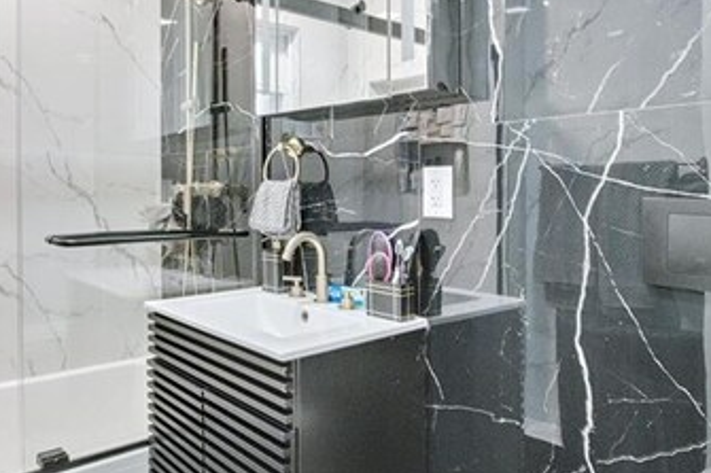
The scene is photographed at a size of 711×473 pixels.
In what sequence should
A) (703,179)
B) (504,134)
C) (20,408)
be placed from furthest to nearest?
(20,408), (504,134), (703,179)

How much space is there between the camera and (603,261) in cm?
129

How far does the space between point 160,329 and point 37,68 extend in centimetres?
125

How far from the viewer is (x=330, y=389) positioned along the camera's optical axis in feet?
4.30

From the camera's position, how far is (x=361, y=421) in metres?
1.40

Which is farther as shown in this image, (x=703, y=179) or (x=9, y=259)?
(x=9, y=259)

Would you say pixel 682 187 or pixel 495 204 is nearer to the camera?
pixel 682 187

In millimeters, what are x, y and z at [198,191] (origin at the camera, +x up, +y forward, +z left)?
(169, 2102, 601)

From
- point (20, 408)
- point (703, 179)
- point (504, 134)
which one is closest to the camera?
point (703, 179)

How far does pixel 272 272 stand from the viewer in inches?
73.6

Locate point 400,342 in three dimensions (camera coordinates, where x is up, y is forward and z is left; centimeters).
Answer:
(-25, 149, -9)

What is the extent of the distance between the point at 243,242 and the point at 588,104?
47.5 inches

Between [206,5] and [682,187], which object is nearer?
[682,187]

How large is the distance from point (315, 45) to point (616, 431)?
1.23 m

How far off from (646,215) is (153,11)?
5.61 feet

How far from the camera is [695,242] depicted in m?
1.17

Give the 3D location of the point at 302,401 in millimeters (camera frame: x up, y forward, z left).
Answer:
(-346, 1249, 124)

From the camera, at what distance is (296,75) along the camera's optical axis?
1805mm

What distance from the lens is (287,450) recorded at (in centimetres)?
123

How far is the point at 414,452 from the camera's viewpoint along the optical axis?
1548 mm

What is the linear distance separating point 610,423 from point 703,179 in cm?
50

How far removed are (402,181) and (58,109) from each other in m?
1.41

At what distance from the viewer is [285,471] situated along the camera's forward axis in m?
1.24
